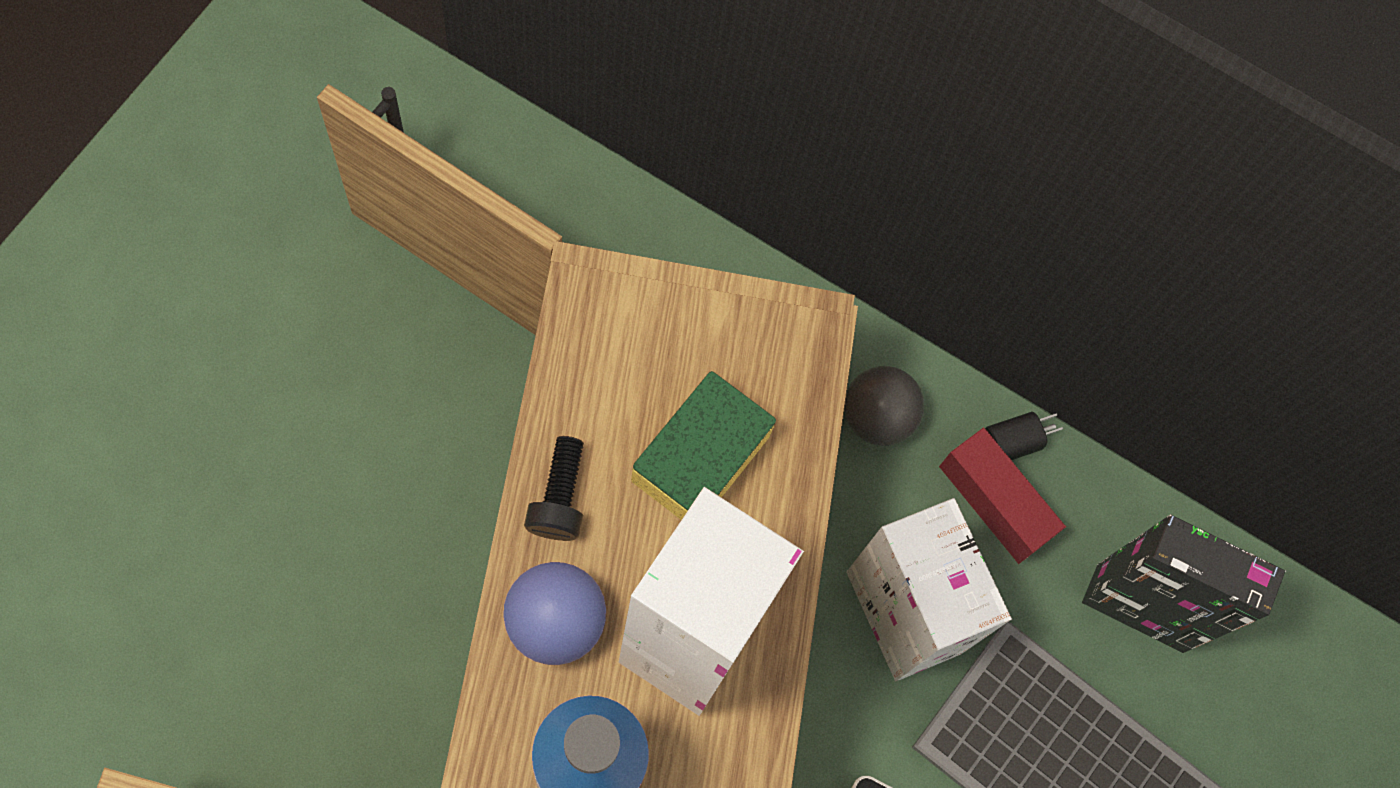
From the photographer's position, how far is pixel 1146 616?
1269 millimetres

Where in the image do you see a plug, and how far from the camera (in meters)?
[1022,434], 1.325 meters

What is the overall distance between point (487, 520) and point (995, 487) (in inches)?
16.35

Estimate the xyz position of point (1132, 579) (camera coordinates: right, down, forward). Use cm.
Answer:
(33.0, 14.2, 121.1)

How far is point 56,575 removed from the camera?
125.6cm

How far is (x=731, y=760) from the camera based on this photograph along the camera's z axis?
1.047 meters

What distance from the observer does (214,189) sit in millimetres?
1370

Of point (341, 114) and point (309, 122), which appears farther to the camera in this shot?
point (309, 122)

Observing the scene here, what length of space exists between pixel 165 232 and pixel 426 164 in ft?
1.044

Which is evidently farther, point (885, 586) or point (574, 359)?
point (885, 586)

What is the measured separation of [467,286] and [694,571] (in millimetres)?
564

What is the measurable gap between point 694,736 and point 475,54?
3.905 ft

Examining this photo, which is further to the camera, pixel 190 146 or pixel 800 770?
pixel 190 146

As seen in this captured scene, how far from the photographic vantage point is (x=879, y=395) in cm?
128.8

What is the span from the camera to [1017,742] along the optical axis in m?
1.256

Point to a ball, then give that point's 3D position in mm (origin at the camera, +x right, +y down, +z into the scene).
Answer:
(554, 613), at (-92, 139, 1003)

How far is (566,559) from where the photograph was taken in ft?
3.548

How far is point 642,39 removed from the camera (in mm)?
1734

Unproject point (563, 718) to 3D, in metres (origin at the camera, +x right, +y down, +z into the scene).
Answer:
(-0.077, 0.183, 0.894)
